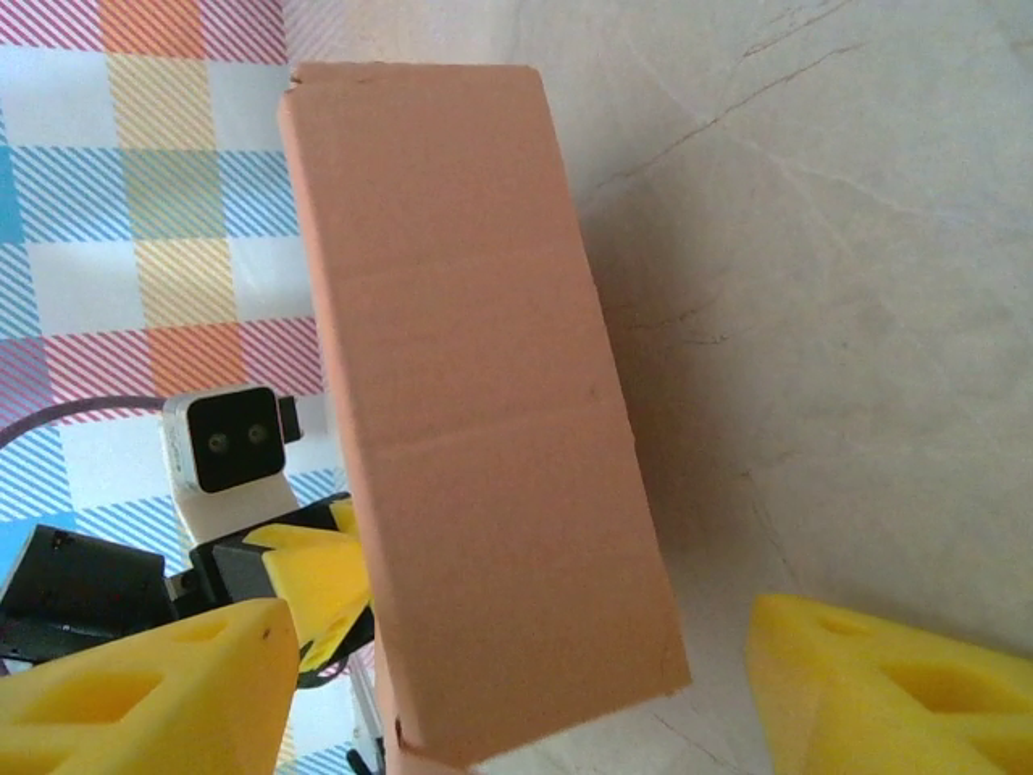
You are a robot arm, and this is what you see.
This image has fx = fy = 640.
[request] Would a 3 centimeters slot accommodate the paper box widthwise?
[A] No [B] Yes
[reply] A
[request] The paper box — how long is it?
[A] 10.0 centimeters [B] 4.9 centimeters
[reply] A
